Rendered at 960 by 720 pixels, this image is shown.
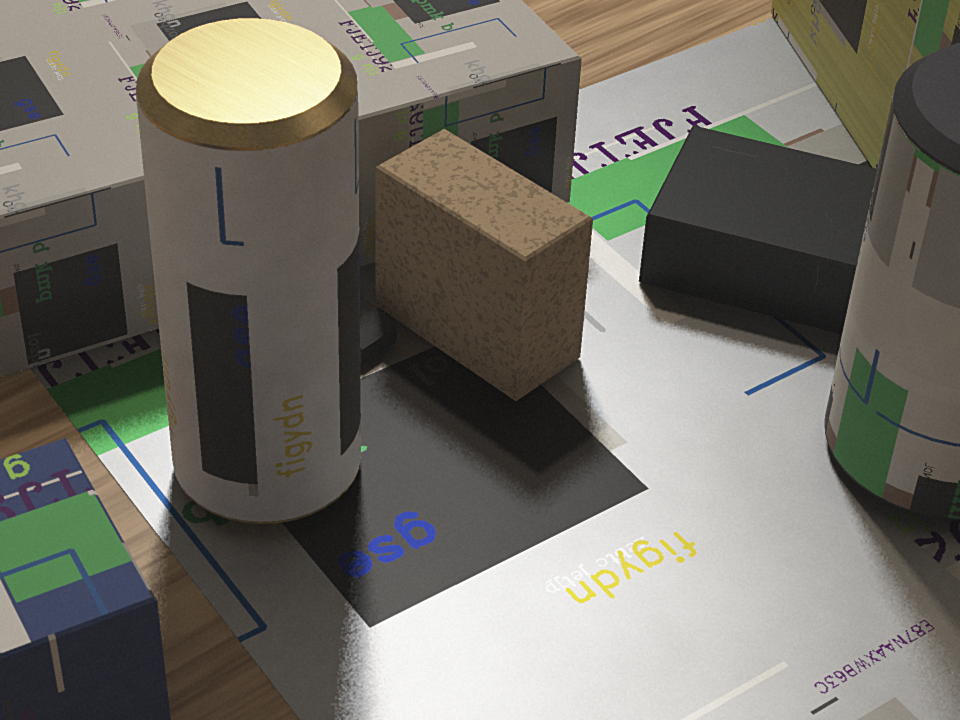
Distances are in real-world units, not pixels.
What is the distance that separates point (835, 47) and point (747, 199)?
0.352 ft

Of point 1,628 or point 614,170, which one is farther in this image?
point 614,170

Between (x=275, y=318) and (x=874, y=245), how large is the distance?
0.519 feet

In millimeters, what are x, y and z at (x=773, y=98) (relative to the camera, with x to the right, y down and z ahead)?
(106, -94, 702)

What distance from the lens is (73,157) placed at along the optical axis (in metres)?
0.562

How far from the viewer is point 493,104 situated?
60.6 centimetres

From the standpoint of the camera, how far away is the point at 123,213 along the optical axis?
1.841 feet

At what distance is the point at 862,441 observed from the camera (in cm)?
54.1

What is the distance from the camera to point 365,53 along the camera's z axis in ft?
1.997

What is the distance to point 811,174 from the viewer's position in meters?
0.621

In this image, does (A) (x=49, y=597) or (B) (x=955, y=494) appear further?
(B) (x=955, y=494)

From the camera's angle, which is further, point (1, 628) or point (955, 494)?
point (955, 494)

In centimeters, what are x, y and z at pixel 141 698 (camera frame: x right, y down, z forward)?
(-7.8, 7.8, 44.8)

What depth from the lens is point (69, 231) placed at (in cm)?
55.6

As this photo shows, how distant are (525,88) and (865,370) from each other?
14.9 cm

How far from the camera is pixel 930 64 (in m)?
0.498

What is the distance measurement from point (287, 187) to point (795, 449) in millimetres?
187
